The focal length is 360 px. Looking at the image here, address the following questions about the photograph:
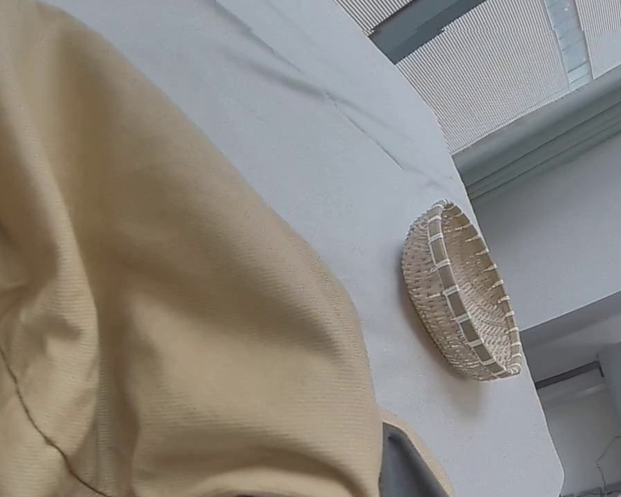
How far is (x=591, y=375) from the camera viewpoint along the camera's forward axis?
1639 millimetres

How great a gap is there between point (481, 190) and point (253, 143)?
5.569 ft

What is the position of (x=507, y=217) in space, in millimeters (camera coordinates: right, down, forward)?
(1047, -164, 1724)

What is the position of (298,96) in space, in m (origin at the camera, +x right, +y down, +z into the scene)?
(-0.018, -0.200, 0.452)

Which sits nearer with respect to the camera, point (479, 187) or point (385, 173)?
point (385, 173)

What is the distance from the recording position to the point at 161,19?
0.988 ft

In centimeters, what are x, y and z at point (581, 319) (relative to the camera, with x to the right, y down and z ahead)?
(144.6, 39.2, 157.6)

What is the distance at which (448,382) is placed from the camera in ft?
1.38

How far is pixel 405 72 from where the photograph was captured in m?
1.26

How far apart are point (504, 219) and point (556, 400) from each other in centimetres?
122.0

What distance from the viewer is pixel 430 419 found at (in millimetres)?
353

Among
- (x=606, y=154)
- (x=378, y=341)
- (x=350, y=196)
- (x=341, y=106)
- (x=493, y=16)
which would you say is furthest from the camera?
(x=606, y=154)

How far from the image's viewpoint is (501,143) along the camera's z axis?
4.862 feet

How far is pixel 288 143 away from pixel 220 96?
0.299ft

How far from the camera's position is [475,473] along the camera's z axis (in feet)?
1.22

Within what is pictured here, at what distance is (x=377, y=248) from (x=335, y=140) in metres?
0.17

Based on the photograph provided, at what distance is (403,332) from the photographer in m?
0.39

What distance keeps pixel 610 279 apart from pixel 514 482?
1423mm

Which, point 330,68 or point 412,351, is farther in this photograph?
point 330,68

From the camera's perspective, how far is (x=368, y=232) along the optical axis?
0.44m

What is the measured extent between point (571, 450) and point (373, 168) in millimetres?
2339

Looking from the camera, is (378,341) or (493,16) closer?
(378,341)

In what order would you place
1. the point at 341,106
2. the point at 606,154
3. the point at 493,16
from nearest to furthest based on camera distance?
the point at 341,106 < the point at 493,16 < the point at 606,154
